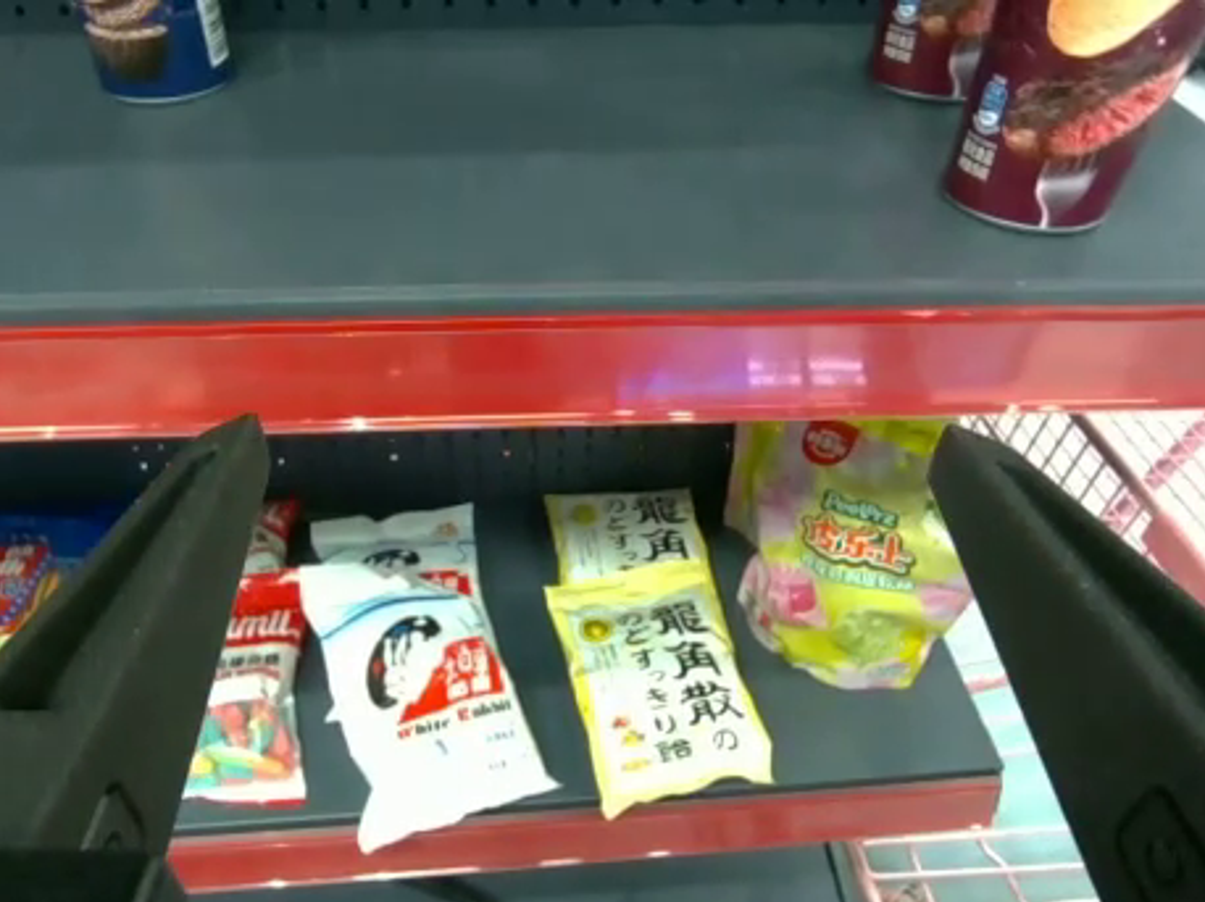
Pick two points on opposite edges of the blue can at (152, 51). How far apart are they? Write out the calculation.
Real span ≈ 6.1 cm
Edges: (93, 51), (227, 51)
Apparent span = 227 - 93 = 134 px
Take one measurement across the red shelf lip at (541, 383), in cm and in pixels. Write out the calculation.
Real span ≈ 3.8 cm
Edges: (540, 313), (543, 424)
Apparent span = √((543 - 540)² + (424 - 313)²) = 111 px
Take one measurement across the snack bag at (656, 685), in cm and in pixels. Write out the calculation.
Real span ≈ 11.9 cm
Edges: (580, 706), (735, 665)
Apparent span = √((735 - 580)² + (706 - 665)²) = 160 px
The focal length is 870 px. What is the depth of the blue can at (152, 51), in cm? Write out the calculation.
Distance from the camera = focal length · real span / apparent span = 870 · 6.1 / 134 = 39.6 cm
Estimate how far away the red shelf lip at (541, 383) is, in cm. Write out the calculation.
Distance from the camera = focal length · real span / apparent span = 870 · 3.8 / 111 = 29.8 cm
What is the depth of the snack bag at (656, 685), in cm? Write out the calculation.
Distance from the camera = focal length · real span / apparent span = 870 · 11.9 / 160 = 64.7 cm
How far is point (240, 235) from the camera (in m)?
0.331
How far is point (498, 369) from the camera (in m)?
0.300
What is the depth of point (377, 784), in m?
0.573
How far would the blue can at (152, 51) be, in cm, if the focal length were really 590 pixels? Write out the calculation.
Distance from the camera = focal length · real span / apparent span = 590 · 6.1 / 134 = 26.9 cm
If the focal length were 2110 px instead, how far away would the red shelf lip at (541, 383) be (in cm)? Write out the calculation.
Distance from the camera = focal length · real span / apparent span = 2110 · 3.8 / 111 = 72.2 cm
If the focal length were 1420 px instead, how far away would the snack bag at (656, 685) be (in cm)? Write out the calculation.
Distance from the camera = focal length · real span / apparent span = 1420 · 11.9 / 160 = 105.6 cm
